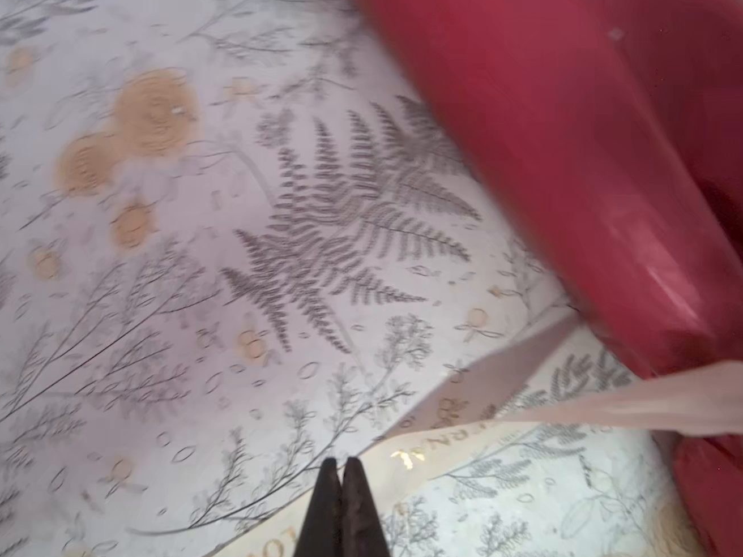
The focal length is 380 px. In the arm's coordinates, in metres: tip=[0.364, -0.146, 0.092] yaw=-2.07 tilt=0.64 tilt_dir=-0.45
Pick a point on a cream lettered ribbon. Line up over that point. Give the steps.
Cream lettered ribbon: pixel (723, 397)
Going straight down, the gripper lands at: (346, 410)
Error right in the picture ≈ 0.130 m
Error up in the picture ≈ 0.013 m
Picture right, in the arm's axes = (cos(yaw), sin(yaw)) = (cos(-2.07), sin(-2.07)) = (-0.479, -0.878)
Picture up, in the arm's axes = (-sin(yaw), cos(yaw)) = (0.878, -0.479)
Move = error right × picture right + error up × picture up = 0.130 × (-0.479, -0.878) + 0.013 × (0.878, -0.479) = (-0.051, -0.120) m
New position = tip + move = (0.364, -0.146) + (-0.051, -0.120) = (0.313, -0.266) m
Distance to move = √((-0.051)² + (-0.120)²) = 0.130 m
Lined up already (within 0.02 m)? 0.130 ≥ 0.02, so no
